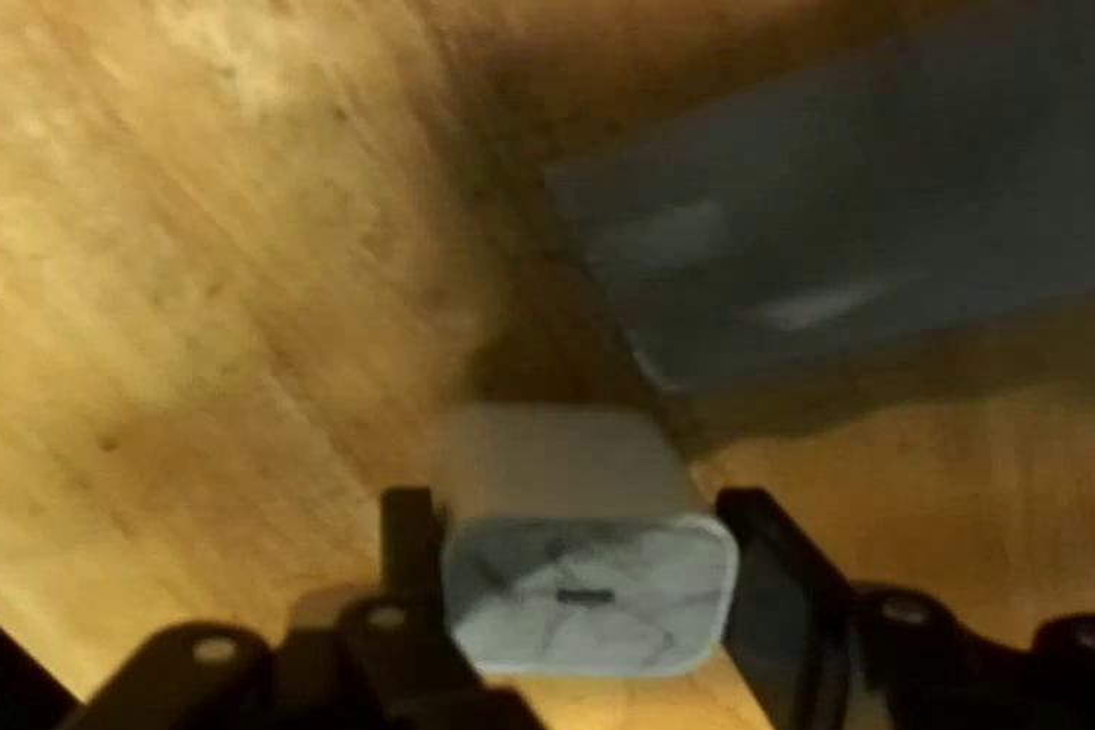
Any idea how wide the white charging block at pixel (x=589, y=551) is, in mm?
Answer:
39 mm
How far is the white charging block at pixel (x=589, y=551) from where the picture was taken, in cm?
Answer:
14.3 cm
